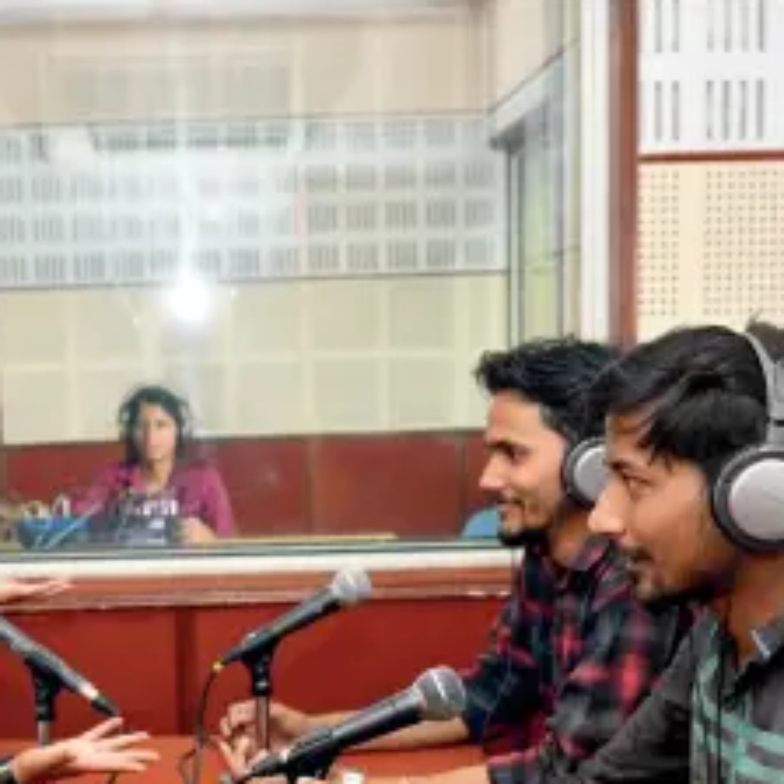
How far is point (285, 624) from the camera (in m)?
1.793
